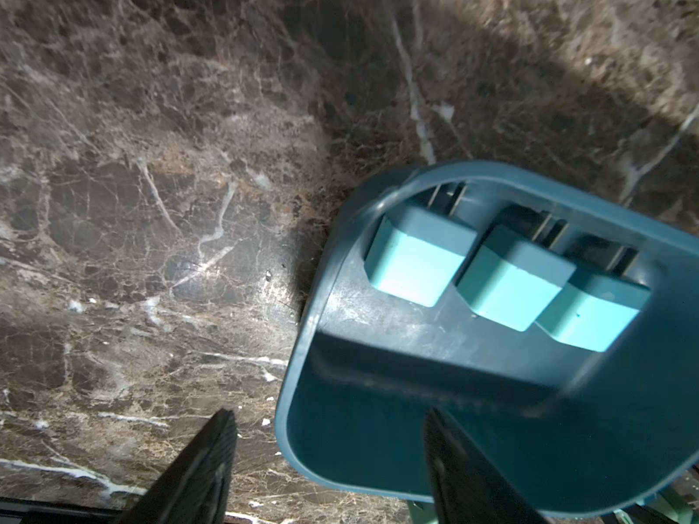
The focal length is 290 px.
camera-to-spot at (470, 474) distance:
0.07 m
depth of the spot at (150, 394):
0.19 m
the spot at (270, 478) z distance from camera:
0.25 m
